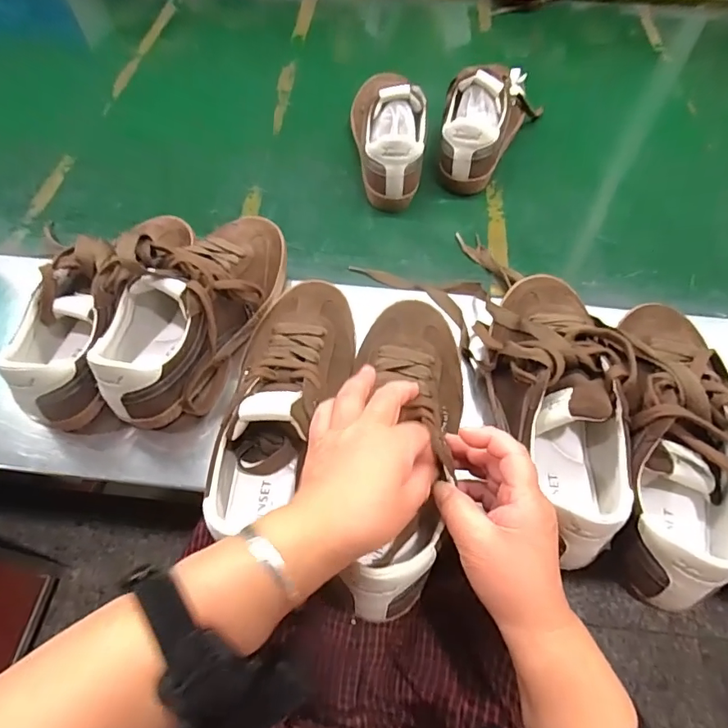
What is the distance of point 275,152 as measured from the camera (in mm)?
686

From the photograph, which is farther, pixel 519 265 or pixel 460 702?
pixel 519 265

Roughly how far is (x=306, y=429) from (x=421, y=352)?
0.126m

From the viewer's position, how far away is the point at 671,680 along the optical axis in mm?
934

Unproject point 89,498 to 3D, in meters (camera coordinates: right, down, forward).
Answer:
(-0.637, 0.311, 1.124)

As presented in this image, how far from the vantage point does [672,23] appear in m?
0.968

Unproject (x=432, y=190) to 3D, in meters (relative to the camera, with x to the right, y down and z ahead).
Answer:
(0.092, -0.234, 0.653)

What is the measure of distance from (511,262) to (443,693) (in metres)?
0.440

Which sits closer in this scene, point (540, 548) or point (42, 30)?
point (540, 548)

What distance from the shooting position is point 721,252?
588mm

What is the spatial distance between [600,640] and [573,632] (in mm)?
882

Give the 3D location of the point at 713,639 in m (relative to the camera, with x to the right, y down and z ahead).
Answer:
(0.698, 0.549, 0.966)

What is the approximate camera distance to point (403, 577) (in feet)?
1.001

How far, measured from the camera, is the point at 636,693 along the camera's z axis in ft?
2.993

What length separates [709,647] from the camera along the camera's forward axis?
0.962m

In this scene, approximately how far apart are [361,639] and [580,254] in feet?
1.638

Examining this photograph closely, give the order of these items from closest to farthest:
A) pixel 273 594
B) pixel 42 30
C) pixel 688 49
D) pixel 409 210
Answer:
pixel 273 594 → pixel 409 210 → pixel 688 49 → pixel 42 30

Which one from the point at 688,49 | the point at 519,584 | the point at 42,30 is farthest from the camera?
the point at 42,30

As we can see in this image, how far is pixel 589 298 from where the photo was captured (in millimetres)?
560

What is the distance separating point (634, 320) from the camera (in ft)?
1.466

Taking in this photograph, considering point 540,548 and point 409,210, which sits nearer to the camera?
point 540,548

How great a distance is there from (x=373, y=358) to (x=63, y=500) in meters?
1.020

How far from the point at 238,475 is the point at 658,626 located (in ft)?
3.289
